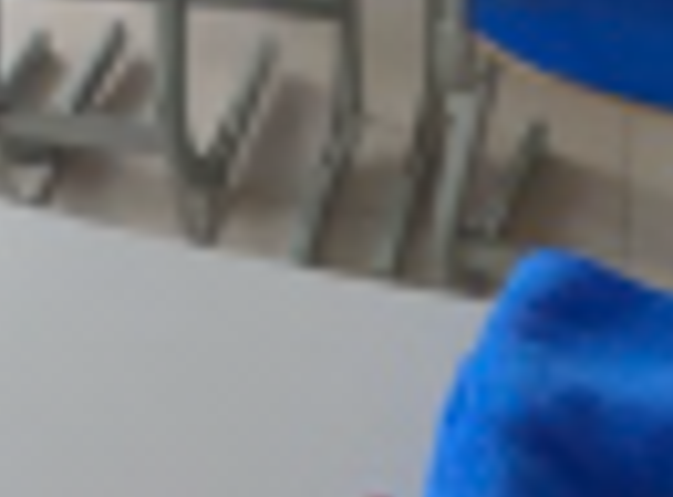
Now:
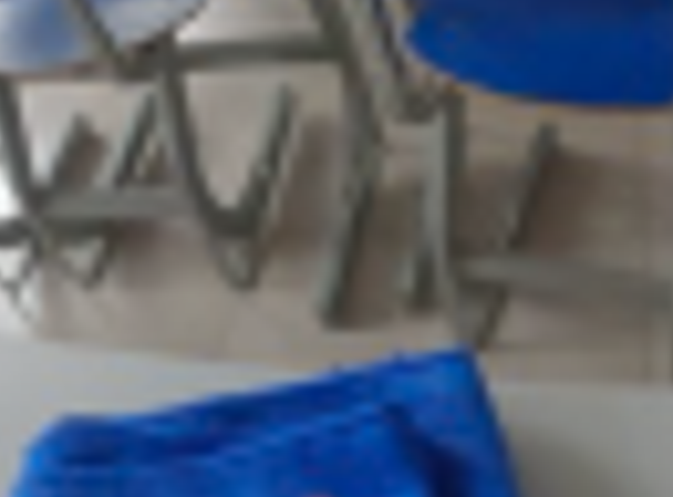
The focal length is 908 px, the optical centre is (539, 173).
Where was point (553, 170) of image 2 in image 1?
[542, 172]
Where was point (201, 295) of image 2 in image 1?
[154, 241]
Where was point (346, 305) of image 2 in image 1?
hidden
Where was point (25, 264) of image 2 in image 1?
out of view
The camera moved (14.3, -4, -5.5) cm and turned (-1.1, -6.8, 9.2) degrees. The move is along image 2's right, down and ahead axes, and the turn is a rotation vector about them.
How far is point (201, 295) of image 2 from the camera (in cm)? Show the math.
Match in image 1: (154, 241)
Lens distortion: too large to triangulate
Depth ≈ 135.6 cm
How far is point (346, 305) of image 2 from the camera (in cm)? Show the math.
Match in image 1: hidden, so can't triangulate
Depth ≈ 130.9 cm
